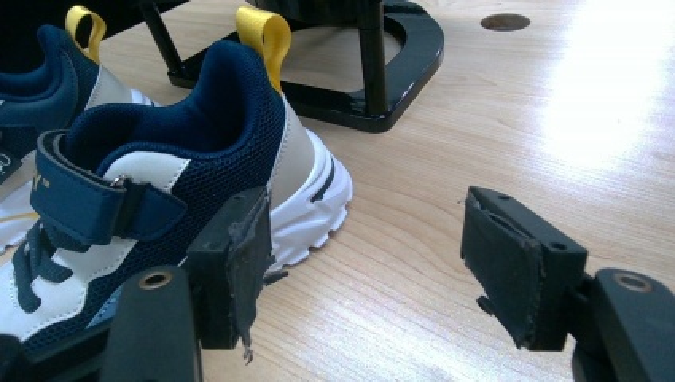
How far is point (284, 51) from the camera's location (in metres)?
0.164

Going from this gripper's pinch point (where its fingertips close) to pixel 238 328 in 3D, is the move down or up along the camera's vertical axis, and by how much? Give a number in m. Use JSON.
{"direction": "down", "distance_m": 0.021}

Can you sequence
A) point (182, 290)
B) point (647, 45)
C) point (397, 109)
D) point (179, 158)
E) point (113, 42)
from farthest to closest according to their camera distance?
point (113, 42), point (647, 45), point (397, 109), point (179, 158), point (182, 290)

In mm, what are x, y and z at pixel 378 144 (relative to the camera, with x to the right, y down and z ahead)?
(31, -35, 256)

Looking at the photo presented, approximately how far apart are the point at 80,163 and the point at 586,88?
33.3 cm

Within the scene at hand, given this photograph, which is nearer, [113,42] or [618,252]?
[618,252]

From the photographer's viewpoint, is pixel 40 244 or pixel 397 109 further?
pixel 397 109

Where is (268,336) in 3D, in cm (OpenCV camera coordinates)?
(-3.2, 7.0, 16.5)

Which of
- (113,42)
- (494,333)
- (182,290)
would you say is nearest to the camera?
(182,290)

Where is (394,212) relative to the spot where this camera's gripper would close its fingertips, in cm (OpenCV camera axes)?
(2.6, 0.4, 9.5)

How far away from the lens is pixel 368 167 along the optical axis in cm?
23.9

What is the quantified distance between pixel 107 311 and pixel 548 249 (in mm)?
148

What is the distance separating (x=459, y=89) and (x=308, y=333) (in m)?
0.231

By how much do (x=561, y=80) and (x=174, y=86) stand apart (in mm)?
374

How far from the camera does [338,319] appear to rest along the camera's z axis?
16.6cm

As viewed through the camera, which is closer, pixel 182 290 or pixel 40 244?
pixel 182 290

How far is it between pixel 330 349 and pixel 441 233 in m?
0.086

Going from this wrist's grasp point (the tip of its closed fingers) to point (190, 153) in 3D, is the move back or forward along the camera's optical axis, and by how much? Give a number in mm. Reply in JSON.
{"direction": "forward", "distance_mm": 20}

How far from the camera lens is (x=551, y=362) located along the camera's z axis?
0.460 feet

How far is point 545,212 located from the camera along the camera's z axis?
7.56 inches

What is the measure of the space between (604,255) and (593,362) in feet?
0.449

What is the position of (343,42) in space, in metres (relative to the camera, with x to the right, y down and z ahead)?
(0.008, -0.170, 0.391)

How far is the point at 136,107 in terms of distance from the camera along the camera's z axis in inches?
6.44

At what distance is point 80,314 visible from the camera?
127 mm

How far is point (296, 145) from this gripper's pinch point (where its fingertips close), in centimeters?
7.1

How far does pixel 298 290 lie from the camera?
18.0 cm

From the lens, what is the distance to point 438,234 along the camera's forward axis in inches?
7.55
